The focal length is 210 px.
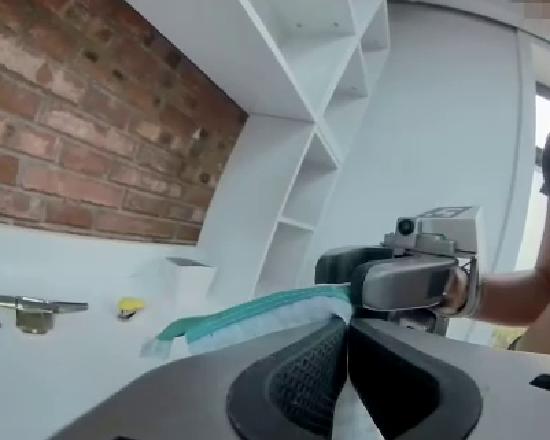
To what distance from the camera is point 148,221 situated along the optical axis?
578mm

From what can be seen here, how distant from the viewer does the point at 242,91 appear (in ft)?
1.61

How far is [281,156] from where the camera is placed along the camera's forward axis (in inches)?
20.56

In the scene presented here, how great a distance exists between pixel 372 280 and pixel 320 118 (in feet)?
1.64

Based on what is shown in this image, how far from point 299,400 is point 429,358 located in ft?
0.17

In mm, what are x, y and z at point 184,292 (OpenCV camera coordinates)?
(-206, 158, 461)

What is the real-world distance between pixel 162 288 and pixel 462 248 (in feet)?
1.86

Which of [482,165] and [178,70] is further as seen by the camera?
[482,165]

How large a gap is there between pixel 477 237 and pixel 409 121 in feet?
3.01

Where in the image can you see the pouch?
(255, 310)

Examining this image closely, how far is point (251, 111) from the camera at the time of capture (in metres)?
0.59

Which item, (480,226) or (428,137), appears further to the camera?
(428,137)

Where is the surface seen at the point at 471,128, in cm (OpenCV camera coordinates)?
(85.7, -44.3, 62.1)

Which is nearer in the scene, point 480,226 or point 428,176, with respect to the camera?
point 480,226

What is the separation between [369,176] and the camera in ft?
2.74

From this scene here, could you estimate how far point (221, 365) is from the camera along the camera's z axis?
0.226 feet

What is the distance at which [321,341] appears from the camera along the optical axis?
0.08m

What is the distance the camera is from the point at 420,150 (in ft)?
2.41
